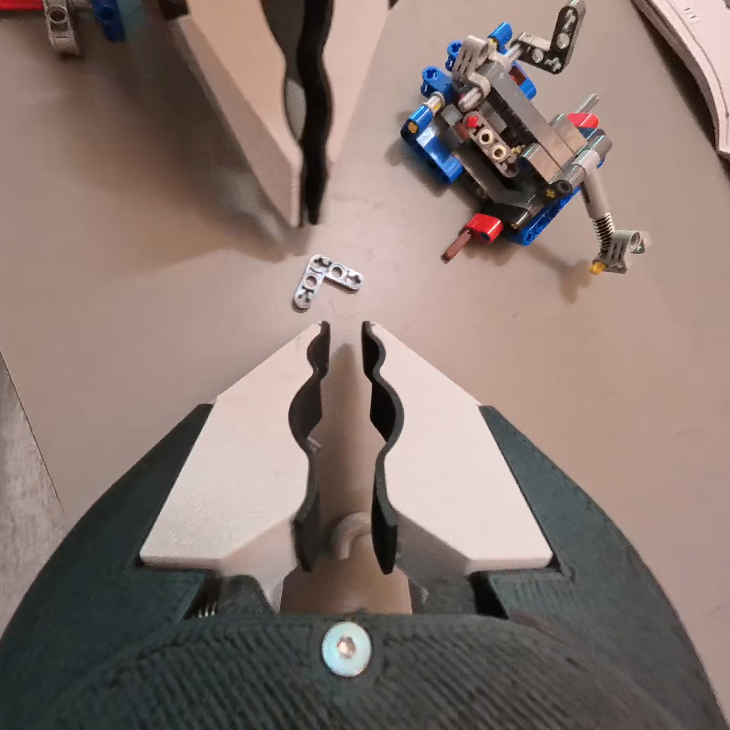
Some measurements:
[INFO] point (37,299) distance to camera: 14 cm
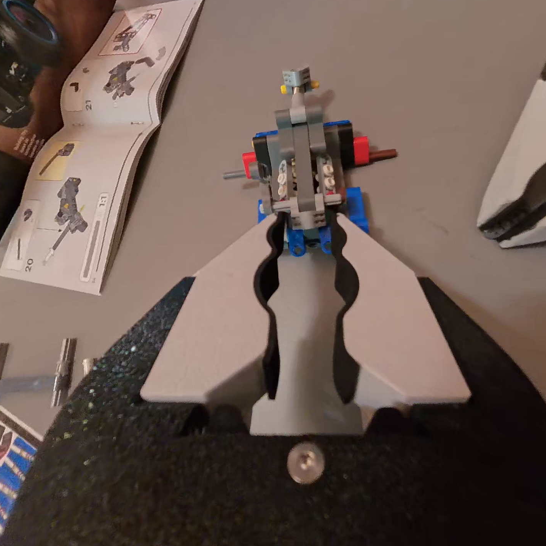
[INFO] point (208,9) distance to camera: 26 cm
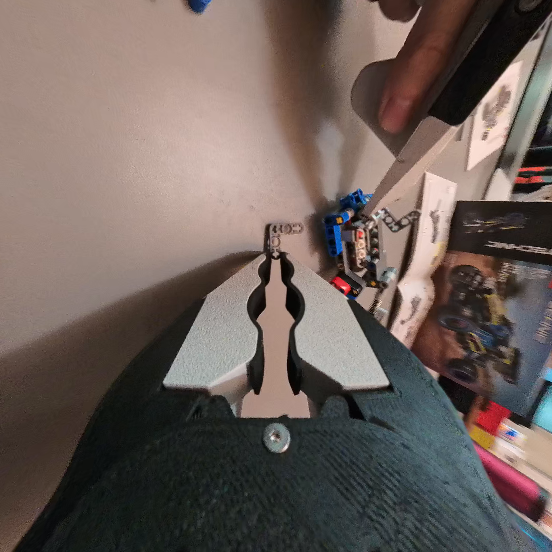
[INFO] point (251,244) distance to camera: 15 cm
